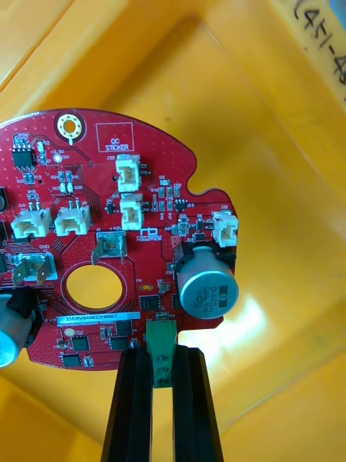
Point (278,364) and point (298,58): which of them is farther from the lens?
point (278,364)
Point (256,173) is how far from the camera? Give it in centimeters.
approx. 19 cm
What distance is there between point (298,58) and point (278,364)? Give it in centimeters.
approx. 23 cm
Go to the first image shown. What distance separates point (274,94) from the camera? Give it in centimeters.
approx. 18 cm
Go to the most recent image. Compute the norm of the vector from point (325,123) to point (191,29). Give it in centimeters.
approx. 10 cm
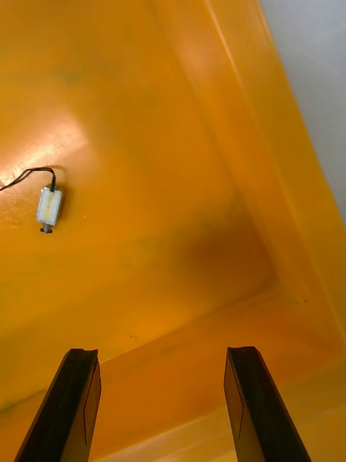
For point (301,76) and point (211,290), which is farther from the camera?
point (211,290)
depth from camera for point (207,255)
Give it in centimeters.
approx. 18 cm
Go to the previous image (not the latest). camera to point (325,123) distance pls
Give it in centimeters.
approx. 18 cm
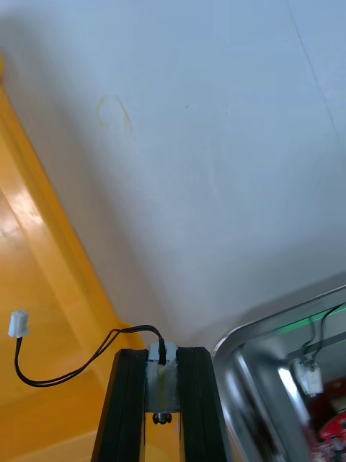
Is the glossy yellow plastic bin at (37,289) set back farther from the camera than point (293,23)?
yes
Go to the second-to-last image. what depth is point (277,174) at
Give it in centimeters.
approx. 10 cm
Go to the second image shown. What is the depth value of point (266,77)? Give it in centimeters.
approx. 9 cm
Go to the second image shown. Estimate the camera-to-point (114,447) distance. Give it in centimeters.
approx. 15 cm
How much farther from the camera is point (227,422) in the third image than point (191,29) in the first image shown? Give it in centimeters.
4 cm
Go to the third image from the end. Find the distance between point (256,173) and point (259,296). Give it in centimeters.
approx. 9 cm
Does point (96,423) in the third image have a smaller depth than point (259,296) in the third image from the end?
yes
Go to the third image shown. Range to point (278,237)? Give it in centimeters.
approx. 22 cm
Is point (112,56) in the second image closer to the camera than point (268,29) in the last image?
yes
